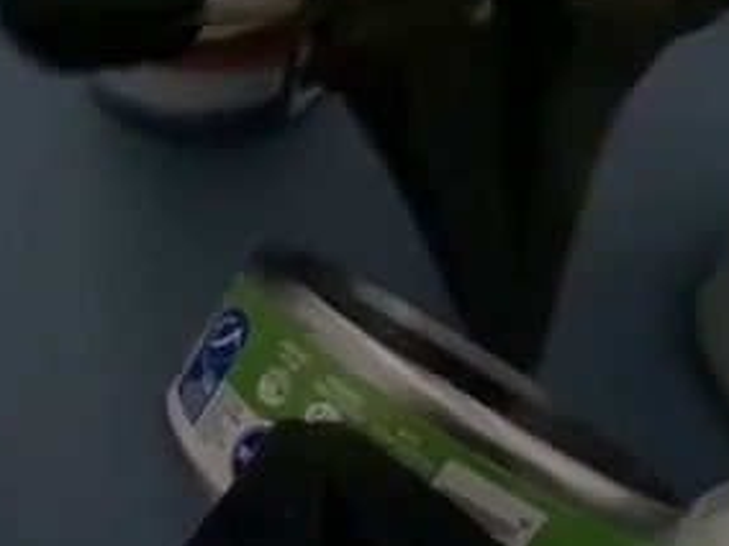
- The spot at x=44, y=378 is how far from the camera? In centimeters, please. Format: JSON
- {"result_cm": 18.4}
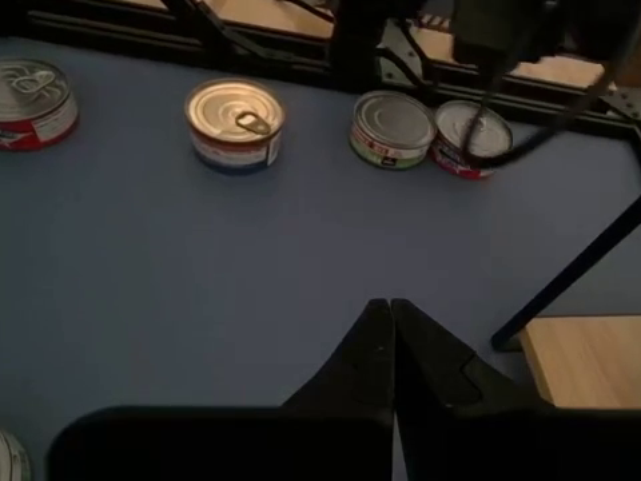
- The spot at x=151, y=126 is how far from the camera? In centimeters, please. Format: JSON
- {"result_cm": 41.5}
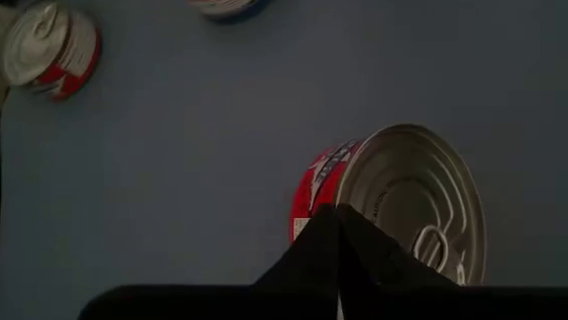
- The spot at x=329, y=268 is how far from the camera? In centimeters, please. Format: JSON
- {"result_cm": 6.4}
